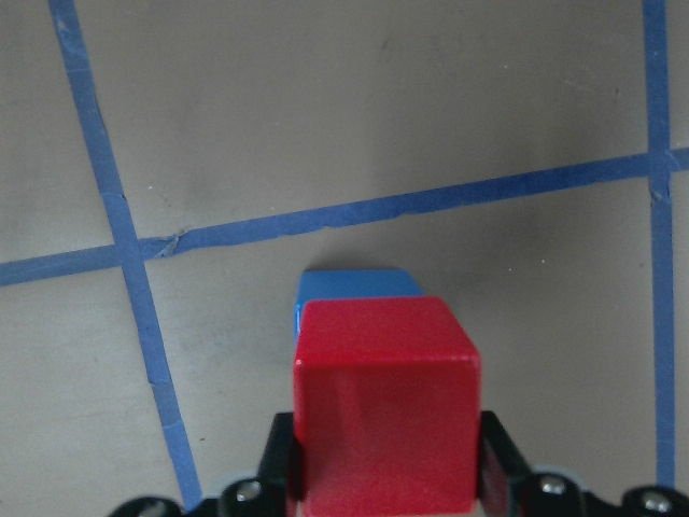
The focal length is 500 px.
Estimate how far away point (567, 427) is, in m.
0.245
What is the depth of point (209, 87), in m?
0.205
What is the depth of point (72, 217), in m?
0.214
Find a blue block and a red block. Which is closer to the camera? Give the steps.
Blue block: pixel (319, 285), depth ≈ 20.2 cm
Red block: pixel (389, 366), depth ≈ 13.6 cm
Comparison: 13.6 < 20.2
Answer: red block
